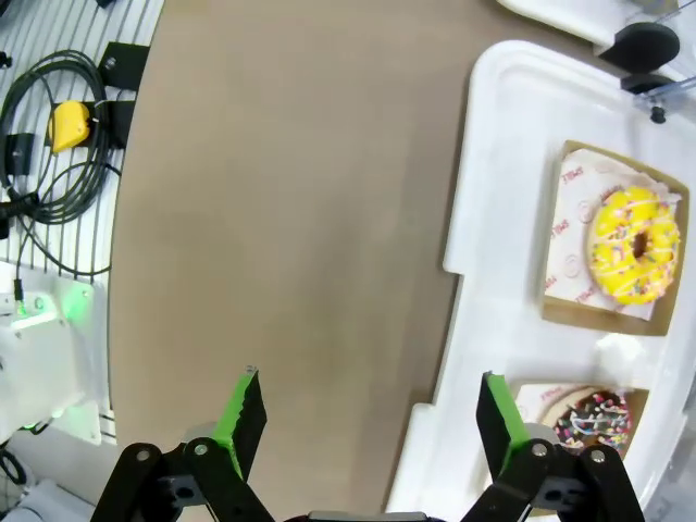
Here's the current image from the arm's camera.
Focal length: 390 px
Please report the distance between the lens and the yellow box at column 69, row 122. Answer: 0.372 m
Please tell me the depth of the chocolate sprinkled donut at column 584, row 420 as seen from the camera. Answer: 0.258 m
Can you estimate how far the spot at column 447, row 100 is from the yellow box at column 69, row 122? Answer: 0.434 m
